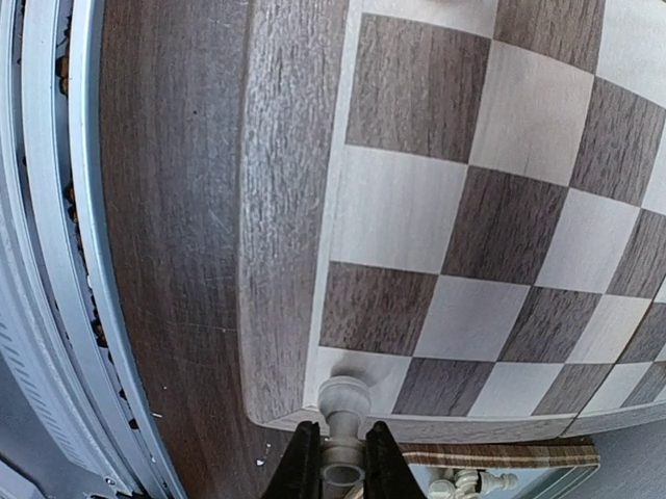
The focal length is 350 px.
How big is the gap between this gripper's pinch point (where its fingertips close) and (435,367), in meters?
0.037

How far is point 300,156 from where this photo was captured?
0.080 m

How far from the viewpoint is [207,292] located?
0.129m

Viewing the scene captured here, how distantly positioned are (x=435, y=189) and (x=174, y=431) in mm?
203

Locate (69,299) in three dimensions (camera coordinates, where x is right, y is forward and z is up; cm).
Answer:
(-13.2, 13.8, -2.6)

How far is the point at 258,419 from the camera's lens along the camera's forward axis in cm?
12.6

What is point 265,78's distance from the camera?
7.2 cm

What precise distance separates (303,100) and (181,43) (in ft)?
0.172

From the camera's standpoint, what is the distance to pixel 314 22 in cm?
6.6

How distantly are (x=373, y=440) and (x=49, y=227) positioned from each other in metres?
0.153

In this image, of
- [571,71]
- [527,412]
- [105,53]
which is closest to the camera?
[571,71]

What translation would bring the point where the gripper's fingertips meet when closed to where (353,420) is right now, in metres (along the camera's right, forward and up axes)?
(0.003, 0.002, 0.004)

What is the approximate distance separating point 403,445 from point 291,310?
11.5 centimetres

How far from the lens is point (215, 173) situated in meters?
0.108

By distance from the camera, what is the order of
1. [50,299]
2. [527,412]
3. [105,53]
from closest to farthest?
[105,53] → [527,412] → [50,299]

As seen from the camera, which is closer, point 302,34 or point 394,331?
point 302,34

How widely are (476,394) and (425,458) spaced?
0.071m

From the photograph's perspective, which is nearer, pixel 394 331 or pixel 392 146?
pixel 392 146

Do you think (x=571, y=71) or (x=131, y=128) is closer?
(x=571, y=71)

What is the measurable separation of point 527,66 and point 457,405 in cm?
11.2

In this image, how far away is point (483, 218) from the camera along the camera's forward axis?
8.4 cm

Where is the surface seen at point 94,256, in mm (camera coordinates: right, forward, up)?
(-103, 125, -4)

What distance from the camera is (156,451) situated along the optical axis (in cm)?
19.5

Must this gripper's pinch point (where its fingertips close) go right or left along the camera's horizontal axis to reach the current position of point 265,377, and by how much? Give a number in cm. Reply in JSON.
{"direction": "left", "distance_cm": 2.6}

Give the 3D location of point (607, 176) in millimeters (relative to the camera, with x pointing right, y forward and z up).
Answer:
(73, 76, 19)

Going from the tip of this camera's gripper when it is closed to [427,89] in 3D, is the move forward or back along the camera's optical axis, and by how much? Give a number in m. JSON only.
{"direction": "back", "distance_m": 0.020}

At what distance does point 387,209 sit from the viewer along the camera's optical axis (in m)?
0.085
